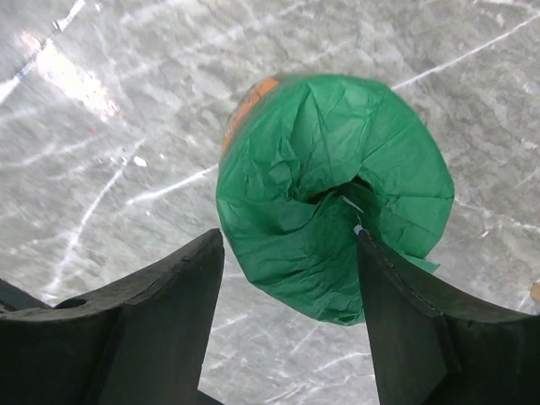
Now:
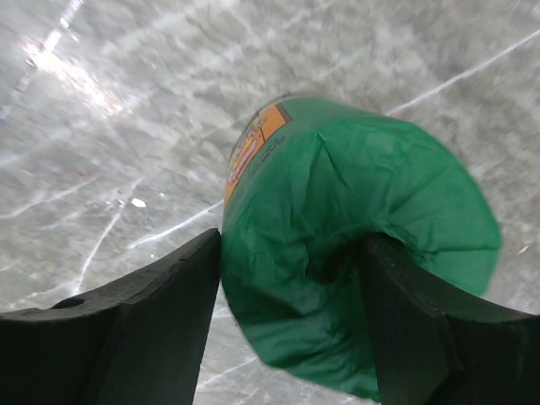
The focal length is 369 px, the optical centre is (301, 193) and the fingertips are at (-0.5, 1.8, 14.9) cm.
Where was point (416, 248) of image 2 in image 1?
[383, 191]
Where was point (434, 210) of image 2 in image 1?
[399, 159]
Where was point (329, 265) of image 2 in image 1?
[310, 198]
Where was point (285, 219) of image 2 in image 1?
[275, 147]
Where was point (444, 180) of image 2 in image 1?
[408, 134]
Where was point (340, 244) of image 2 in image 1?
[319, 180]
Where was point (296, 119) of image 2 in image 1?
[288, 79]
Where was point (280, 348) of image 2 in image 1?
[264, 266]
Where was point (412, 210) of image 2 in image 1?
[381, 158]
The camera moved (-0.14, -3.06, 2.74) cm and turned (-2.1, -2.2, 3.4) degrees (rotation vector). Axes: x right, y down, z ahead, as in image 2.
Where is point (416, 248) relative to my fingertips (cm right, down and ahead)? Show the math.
Same point in image 1: (383, 191)
Lens distortion: small
Without the rotation = (383, 191) rotated by (2.1, 2.2, -3.4) degrees = (397, 172)
Disparity in y = 172 - 248 = -76 px
Pixels from centre = 172 - 193 = -21 px
Depth = (focal length × move down - pixels from centre × move ahead) / disparity = (369 × (-3.06) - (-21) × 2.74) / (-76) = (-1129.14 - (-57.54)) / (-76) = -1071.6 / (-76) = 14.1 cm
Right of the camera = (x - centre x) × depth / focal length = (416 - 301) × 14.1 / 369 = 4.4 cm
Down from the camera = (y - centre y) × depth / focal length = (248 - 193) × 14.1 / 369 = 2.1 cm
From the fingertips = (right, down, depth) - fingertips = (4.4, 2.1, 14.1) - (-0.5, 1.8, 14.9) = (4.9, 0.3, -0.8) cm
Between the fingers? maybe
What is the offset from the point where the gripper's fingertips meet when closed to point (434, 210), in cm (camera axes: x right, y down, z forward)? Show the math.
Same point in image 1: (399, 159)
Lens distortion: small
Without the rotation = (399, 159) rotated by (2.1, 2.2, -3.4) degrees = (412, 139)
Disparity in y = 139 - 210 = -71 px
Pixels from centre = 139 - 193 = -54 px
Depth = (focal length × move down - pixels from centre × move ahead) / disparity = (369 × (-3.06) - (-54) × 2.74) / (-71) = (-1129.14 - (-147.96)) / (-71) = -981.18 / (-71) = 13.8 cm
Right of the camera = (x - centre x) × depth / focal length = (434 - 301) × 13.8 / 369 = 5.0 cm
Down from the camera = (y - centre y) × depth / focal length = (210 - 193) × 13.8 / 369 = 0.6 cm
From the fingertips = (right, down, depth) - fingertips = (5.0, 0.6, 13.8) - (-0.5, 1.8, 14.9) = (5.5, -1.2, -1.1) cm
Between the fingers? no
